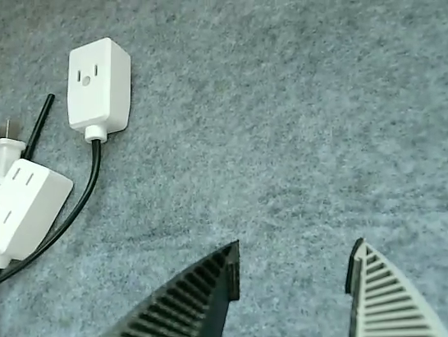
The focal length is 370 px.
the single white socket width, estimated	0.03 m.
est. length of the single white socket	0.06 m.
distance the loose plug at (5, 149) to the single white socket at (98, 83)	0.07 m.
